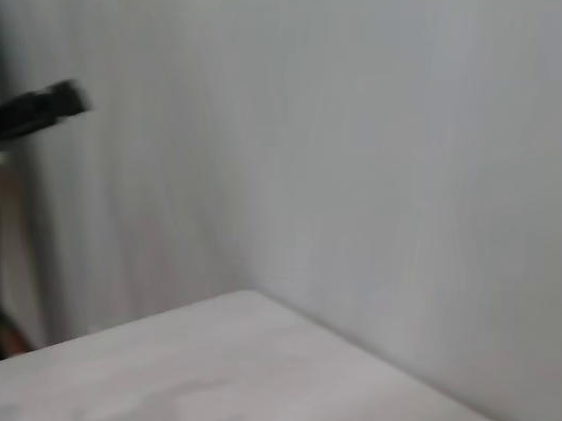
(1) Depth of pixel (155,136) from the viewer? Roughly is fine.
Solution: Pixel (155,136) has a depth from the camera of 109 cm.
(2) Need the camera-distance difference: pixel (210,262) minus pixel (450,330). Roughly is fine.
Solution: Pixel (210,262) is farther from the camera than pixel (450,330) by 40 cm.
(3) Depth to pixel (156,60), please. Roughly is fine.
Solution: Measured from the camera, pixel (156,60) is 103 cm away.
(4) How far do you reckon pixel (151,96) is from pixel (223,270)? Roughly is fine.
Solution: Going straight from pixel (151,96) to pixel (223,270) covers 32 cm.
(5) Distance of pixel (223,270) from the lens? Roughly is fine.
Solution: The estimated depth of pixel (223,270) from the camera is 97 cm.
